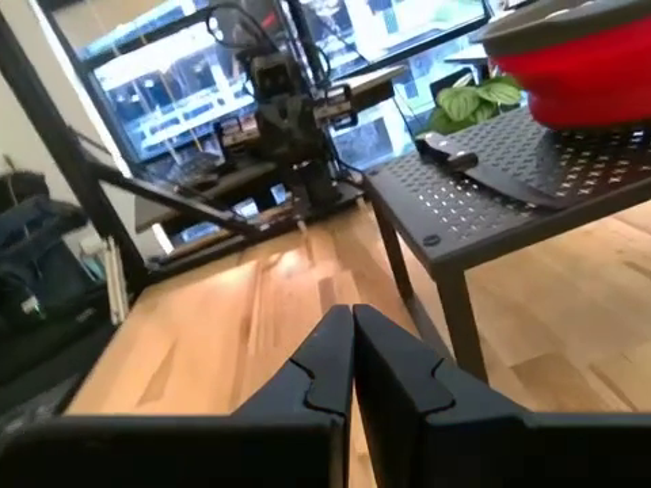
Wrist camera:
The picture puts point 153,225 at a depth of 98.8cm.
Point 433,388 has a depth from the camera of 6.4cm.
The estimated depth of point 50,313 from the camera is 81.5cm.
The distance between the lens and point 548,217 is 21.6cm.
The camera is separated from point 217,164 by 119.6cm.
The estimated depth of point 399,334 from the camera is 8.6cm.
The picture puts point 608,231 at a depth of 42.4cm.
